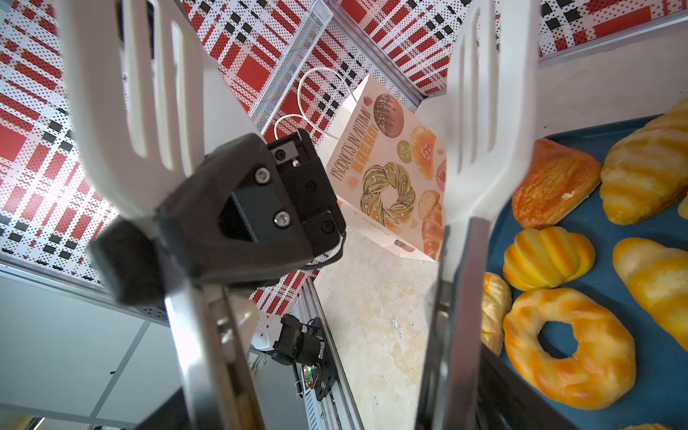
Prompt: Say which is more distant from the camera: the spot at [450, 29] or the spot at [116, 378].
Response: The spot at [116, 378]

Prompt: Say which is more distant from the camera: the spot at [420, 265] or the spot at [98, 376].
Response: The spot at [98, 376]

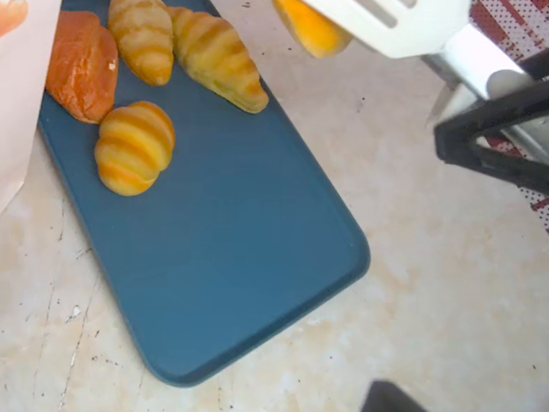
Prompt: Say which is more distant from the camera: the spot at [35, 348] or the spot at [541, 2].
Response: The spot at [541, 2]

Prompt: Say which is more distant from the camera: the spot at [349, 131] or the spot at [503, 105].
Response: The spot at [349, 131]

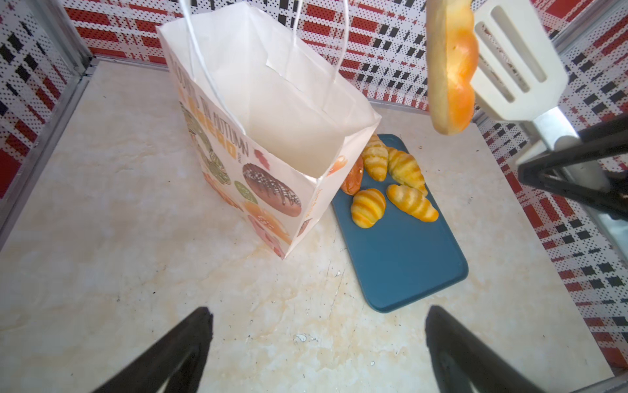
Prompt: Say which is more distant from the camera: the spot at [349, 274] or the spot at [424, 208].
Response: The spot at [424, 208]

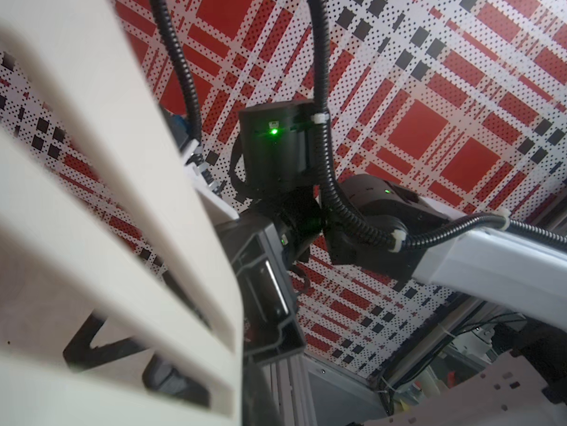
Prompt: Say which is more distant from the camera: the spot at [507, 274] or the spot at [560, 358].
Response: The spot at [560, 358]

